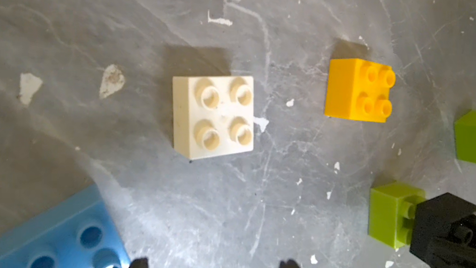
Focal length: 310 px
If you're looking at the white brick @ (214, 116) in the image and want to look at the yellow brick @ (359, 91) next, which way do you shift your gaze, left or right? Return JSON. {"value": "right"}
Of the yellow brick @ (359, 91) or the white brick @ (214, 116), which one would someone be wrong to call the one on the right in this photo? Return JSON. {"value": "the white brick"}
